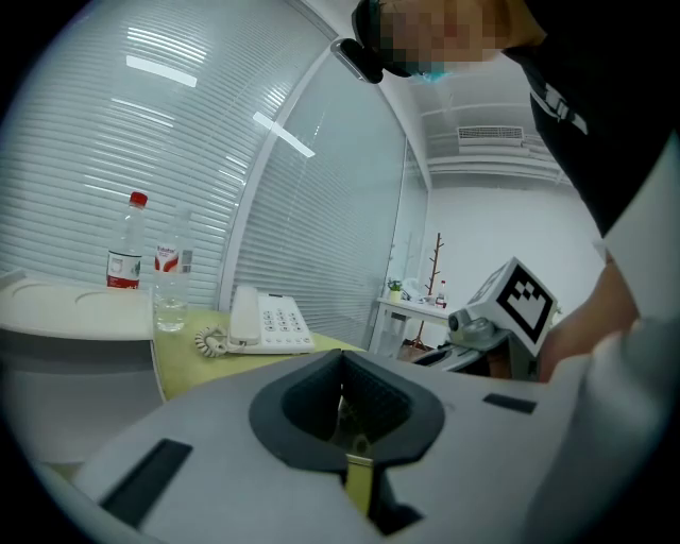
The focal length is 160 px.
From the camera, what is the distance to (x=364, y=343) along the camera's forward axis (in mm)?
1183

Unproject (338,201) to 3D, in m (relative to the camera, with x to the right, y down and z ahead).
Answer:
(-0.004, -0.341, 0.736)

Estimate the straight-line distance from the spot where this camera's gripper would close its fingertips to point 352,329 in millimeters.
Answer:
945

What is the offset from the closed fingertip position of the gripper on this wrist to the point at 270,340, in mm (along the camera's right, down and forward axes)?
(-129, 68, 148)

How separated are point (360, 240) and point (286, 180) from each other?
0.538 m

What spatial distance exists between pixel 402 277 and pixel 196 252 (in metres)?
1.636

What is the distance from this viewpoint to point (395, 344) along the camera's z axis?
169.6 centimetres

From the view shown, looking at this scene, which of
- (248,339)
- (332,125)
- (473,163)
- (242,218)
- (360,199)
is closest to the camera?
(248,339)

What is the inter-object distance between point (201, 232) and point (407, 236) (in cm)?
164.6

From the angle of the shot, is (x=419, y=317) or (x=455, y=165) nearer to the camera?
(x=419, y=317)

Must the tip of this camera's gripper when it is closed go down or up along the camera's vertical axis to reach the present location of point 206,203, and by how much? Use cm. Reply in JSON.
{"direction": "up", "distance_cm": 24.3}

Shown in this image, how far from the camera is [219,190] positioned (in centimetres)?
36.8

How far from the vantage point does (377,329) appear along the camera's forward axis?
4.054 ft

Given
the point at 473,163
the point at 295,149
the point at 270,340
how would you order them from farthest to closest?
the point at 473,163 → the point at 295,149 → the point at 270,340

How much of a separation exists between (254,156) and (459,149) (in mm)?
2743

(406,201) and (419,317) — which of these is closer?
(419,317)

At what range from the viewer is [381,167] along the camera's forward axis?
101.6cm

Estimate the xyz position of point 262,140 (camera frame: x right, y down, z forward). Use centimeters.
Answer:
(-25.5, -44.0, 41.9)

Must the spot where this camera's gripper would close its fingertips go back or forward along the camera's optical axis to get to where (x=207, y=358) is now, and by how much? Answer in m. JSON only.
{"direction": "forward", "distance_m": 0.074}

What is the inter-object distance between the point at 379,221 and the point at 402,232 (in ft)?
1.517

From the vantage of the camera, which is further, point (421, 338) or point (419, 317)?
point (421, 338)

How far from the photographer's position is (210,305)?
390 millimetres

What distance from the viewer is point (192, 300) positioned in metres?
0.353

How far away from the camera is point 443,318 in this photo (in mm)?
952

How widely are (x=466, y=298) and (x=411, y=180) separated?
167.3 centimetres

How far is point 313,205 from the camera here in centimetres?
63.3

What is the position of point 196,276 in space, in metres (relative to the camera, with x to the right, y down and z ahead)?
(-0.395, 0.014, 0.357)
